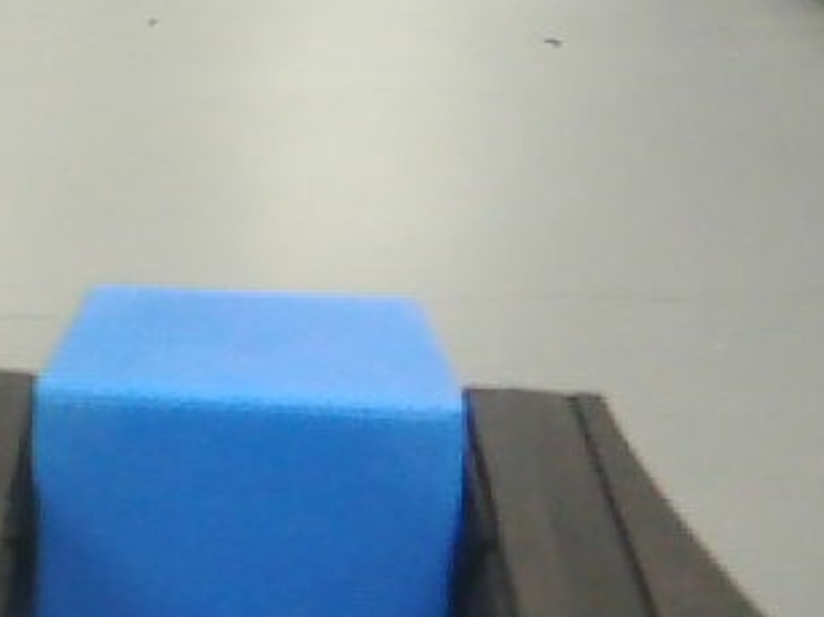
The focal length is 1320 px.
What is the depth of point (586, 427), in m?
0.108
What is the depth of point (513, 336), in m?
1.644
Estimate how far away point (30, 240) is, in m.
1.857
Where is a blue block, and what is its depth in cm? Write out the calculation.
Pixel: (253, 454)
Edges: (38, 535), (451, 551)
Span in pixels = sqrt((451 - 38)^2 + (551 - 535)^2) = 413 px
Physical span: about 3.2 cm
Depth = focal length * physical span / span in pixels = 1320 * 3.2 / 413 = 10.2 cm
